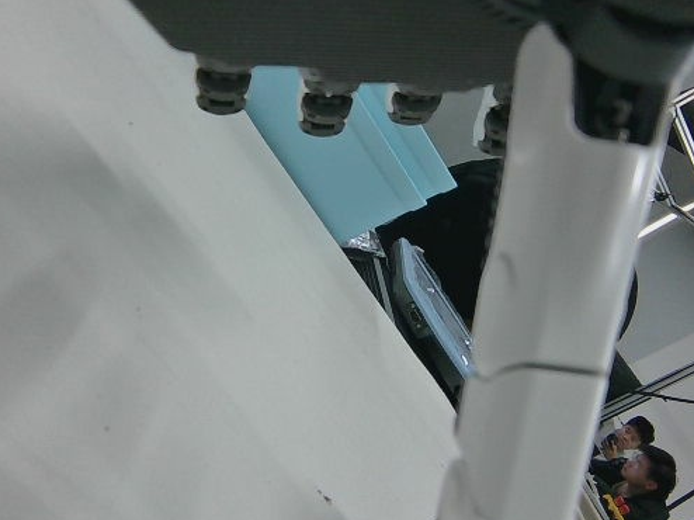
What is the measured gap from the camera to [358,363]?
0.467 m

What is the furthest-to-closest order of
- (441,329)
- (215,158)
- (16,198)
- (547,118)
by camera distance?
(441,329)
(215,158)
(16,198)
(547,118)

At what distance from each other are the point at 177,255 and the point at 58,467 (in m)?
0.137

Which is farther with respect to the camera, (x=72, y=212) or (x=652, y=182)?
(x=72, y=212)

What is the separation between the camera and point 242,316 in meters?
0.328

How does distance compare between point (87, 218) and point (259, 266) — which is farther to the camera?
point (259, 266)

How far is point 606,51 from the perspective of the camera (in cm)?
6.7

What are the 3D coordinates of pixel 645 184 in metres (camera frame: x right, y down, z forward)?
(0.034, -0.009, 0.074)

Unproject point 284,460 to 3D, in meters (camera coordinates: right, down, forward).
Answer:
(-0.028, 0.089, 0.290)

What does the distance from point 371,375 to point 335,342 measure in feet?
0.168

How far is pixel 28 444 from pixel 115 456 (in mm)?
32

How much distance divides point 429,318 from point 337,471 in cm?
44.7

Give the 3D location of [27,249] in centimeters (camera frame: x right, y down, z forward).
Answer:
(-10.2, -0.3, 20.8)

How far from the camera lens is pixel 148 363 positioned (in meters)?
0.236

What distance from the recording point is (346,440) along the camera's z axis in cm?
36.9

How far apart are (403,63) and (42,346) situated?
151 millimetres

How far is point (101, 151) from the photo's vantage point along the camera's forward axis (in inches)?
11.23

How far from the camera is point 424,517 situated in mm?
419

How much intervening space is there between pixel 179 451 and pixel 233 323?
0.319 feet

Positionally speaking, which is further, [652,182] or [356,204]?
[356,204]

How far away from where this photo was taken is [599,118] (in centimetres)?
7.1

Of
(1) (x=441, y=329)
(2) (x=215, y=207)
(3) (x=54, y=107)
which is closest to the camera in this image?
(3) (x=54, y=107)

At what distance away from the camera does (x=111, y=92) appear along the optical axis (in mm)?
325
